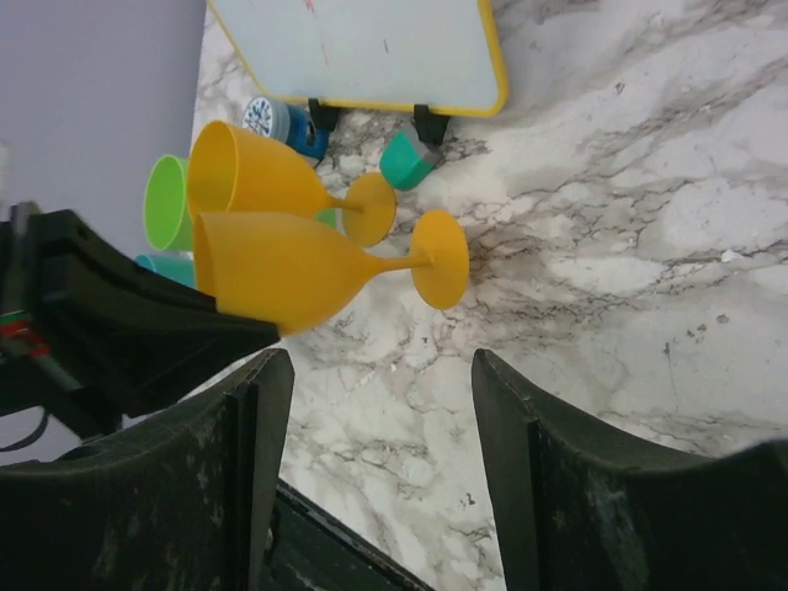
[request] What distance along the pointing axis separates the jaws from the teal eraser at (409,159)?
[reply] 28.3 centimeters
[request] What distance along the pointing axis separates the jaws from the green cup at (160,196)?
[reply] 27.8 centimeters
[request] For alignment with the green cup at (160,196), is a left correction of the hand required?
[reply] yes
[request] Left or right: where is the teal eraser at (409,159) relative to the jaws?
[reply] right
